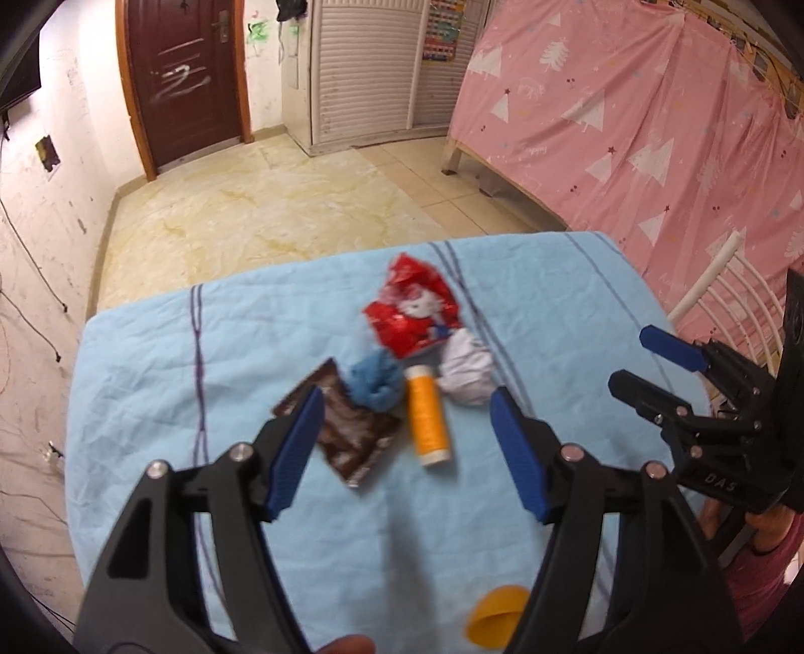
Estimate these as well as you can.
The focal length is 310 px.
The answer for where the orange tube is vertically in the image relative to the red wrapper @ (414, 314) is down.
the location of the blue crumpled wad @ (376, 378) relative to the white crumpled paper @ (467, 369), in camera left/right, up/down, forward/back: 2 in to the left, 0 in down and 1 in back
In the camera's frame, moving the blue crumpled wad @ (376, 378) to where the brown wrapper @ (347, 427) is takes 1 in to the left, 1 in down and 0 in back.
